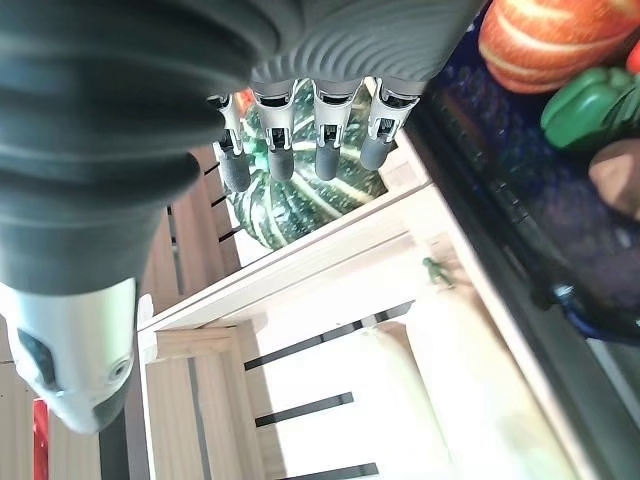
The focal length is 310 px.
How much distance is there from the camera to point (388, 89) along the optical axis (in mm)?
121

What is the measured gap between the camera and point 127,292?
0.08 meters

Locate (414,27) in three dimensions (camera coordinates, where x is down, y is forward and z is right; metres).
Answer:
(-0.051, 0.071, 0.024)

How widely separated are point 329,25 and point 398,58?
0.081 feet

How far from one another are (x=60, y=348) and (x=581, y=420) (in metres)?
0.31

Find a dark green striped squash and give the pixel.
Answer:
[299,195]

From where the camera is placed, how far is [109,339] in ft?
0.26

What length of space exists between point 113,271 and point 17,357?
31 mm

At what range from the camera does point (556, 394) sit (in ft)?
0.76

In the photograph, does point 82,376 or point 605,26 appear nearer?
point 82,376

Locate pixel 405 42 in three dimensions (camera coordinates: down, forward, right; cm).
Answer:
(-5.1, 7.6, 2.4)

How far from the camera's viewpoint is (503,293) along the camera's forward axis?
0.841 ft

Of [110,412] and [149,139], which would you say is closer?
[149,139]

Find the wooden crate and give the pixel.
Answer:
(299, 270)

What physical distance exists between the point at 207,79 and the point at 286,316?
17.13 inches

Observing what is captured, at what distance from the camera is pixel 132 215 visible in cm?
6.4

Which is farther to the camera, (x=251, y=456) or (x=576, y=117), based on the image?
(x=251, y=456)

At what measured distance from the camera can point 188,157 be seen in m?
0.07

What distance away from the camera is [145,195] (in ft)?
0.21
